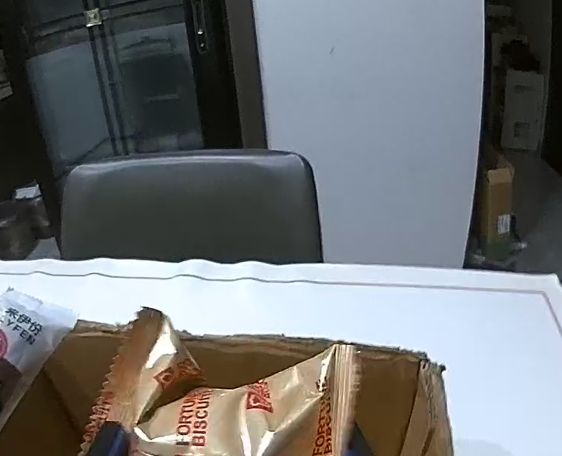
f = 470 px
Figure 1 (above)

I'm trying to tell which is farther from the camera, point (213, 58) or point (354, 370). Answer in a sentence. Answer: Of point (213, 58) and point (354, 370), the camera is farther from point (213, 58).
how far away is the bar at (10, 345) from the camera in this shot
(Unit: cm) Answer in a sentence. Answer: From where the picture was taken, the bar at (10, 345) is about 14.1 cm away.
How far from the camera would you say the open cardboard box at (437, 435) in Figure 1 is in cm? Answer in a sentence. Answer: The depth of the open cardboard box at (437, 435) in Figure 1 is 16.6 cm.
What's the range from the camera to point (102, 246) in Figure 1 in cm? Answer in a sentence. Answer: Along the camera's viewing axis, point (102, 246) in Figure 1 is 62.3 cm out.
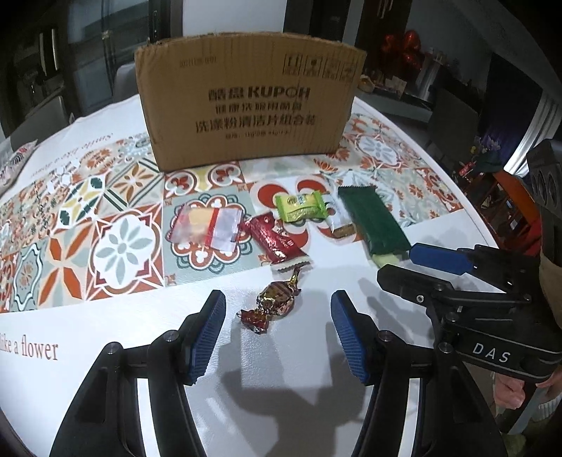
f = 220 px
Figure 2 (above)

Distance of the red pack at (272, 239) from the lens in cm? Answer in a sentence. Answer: The z-distance from the camera to the red pack at (272, 239) is 16.8 cm.
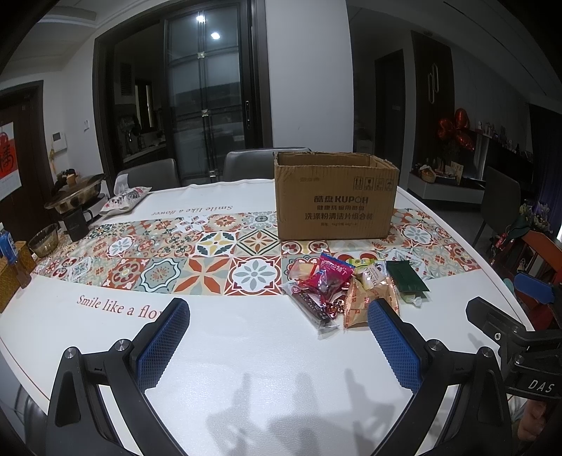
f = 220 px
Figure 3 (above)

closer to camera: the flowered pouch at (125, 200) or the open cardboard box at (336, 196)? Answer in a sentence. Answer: The nearer to the camera, of the flowered pouch at (125, 200) and the open cardboard box at (336, 196), is the open cardboard box.
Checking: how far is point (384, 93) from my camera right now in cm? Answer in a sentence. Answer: Relative to the camera, point (384, 93) sits at a depth of 249.4 cm.
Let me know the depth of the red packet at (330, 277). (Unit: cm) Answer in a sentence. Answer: Relative to the camera, the red packet at (330, 277) sits at a depth of 29.4 cm.
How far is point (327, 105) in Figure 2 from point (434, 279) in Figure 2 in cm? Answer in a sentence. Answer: Going straight from point (327, 105) in Figure 2 to point (434, 279) in Figure 2 covers 20.6 cm.
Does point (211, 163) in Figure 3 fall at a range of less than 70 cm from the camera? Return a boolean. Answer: False
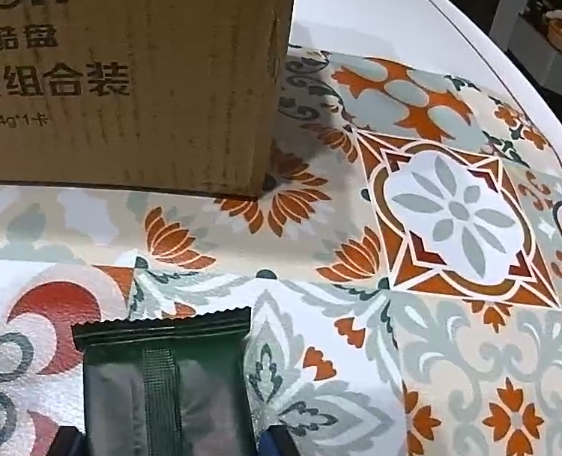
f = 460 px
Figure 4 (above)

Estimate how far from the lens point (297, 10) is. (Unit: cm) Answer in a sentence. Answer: Measured from the camera, point (297, 10) is 34.4 cm away.
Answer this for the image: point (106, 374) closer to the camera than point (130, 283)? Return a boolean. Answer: True
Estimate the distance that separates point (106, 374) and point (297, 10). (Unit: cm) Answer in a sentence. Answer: The 3D distance between point (106, 374) and point (297, 10) comes to 32.2 cm.
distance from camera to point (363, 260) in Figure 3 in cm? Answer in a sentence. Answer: The distance between the lens and point (363, 260) in Figure 3 is 34.5 cm.
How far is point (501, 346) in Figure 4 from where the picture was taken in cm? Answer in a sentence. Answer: The photo places point (501, 346) in Figure 4 at a depth of 16.0 cm.
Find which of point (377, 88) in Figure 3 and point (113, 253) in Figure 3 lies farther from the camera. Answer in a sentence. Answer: Depth comparison of point (377, 88) in Figure 3 and point (113, 253) in Figure 3: the farther is point (377, 88) in Figure 3.
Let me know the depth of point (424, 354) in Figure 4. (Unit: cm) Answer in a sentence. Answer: In camera coordinates, point (424, 354) in Figure 4 has a depth of 15.1 cm.
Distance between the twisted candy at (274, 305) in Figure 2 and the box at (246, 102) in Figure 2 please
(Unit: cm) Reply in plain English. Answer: Straight-line distance, the twisted candy at (274, 305) in Figure 2 to the box at (246, 102) in Figure 2: 18.6 cm.
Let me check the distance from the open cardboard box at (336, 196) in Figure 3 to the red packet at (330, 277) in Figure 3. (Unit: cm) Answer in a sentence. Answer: The open cardboard box at (336, 196) in Figure 3 and the red packet at (330, 277) in Figure 3 sit about 15.3 cm from each other.
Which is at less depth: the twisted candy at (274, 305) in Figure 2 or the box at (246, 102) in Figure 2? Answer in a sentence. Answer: Measured from the camera, the closer of the twisted candy at (274, 305) in Figure 2 and the box at (246, 102) in Figure 2 is the twisted candy.
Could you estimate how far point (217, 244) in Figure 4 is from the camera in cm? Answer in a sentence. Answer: The distance from the camera to point (217, 244) in Figure 4 is 16.6 cm.
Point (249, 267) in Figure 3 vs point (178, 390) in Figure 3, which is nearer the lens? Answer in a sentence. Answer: For point (249, 267) in Figure 3 versus point (178, 390) in Figure 3, closer to the camera is point (178, 390) in Figure 3.
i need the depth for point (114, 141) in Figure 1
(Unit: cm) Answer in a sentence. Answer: Point (114, 141) in Figure 1 is at a depth of 147.2 cm.
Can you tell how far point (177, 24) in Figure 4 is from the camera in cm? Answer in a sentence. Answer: From where the picture was taken, point (177, 24) in Figure 4 is about 12.3 cm away.
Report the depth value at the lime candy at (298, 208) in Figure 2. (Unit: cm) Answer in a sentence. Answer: The range from the camera to the lime candy at (298, 208) in Figure 2 is 19.9 cm.
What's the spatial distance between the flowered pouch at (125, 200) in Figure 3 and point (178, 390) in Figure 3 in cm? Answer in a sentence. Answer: The segment joining the flowered pouch at (125, 200) in Figure 3 and point (178, 390) in Figure 3 has a length of 68.5 cm.
